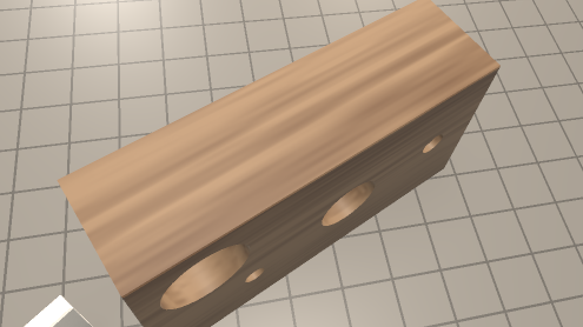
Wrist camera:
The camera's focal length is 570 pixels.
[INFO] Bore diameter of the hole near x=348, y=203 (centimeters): 3 centimetres
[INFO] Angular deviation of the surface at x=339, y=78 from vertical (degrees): 90 deg
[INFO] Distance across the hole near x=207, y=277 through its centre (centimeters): 4 centimetres
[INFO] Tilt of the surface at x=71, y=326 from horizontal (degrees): 90 deg
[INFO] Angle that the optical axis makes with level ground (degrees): 61 deg
